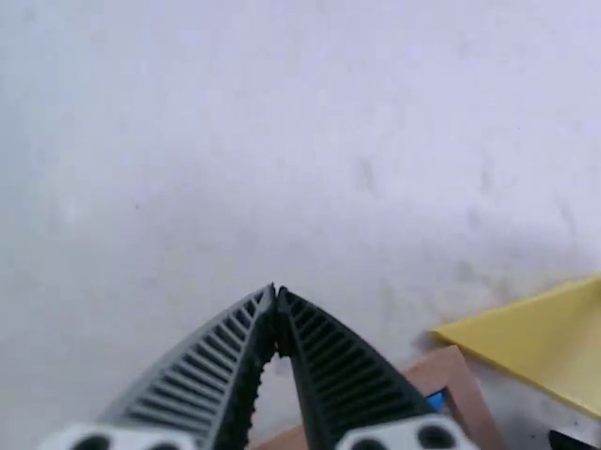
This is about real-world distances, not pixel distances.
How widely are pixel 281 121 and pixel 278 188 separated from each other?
0.025 meters

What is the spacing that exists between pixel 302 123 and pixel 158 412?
0.103 m

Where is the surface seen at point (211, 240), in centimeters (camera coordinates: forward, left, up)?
(14.1, 2.6, -0.7)

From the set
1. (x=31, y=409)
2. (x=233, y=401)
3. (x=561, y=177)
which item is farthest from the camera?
(x=561, y=177)

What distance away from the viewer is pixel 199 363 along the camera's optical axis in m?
0.098

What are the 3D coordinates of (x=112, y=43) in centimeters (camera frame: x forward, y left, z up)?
(14.9, 6.2, 6.1)

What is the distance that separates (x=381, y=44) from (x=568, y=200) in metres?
0.087

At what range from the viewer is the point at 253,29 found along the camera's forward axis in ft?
0.511

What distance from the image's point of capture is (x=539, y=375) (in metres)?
0.141

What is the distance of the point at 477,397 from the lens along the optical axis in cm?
13.5

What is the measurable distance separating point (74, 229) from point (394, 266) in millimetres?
106

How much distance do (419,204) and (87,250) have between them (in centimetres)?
11.2

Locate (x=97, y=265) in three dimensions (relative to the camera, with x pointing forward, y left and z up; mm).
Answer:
(137, 62, -15)

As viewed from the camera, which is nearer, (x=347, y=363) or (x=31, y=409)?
(x=347, y=363)

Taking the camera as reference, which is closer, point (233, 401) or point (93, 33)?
point (233, 401)

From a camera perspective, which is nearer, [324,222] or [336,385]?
[336,385]

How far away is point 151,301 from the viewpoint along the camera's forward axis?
13.6 cm

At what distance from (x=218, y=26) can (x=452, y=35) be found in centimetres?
8.8

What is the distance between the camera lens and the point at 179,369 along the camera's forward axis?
0.316ft

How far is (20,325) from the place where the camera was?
0.132 meters

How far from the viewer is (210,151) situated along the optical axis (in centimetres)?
14.6

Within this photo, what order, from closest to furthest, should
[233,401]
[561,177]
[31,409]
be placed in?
[233,401]
[31,409]
[561,177]

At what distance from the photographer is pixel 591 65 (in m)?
0.163
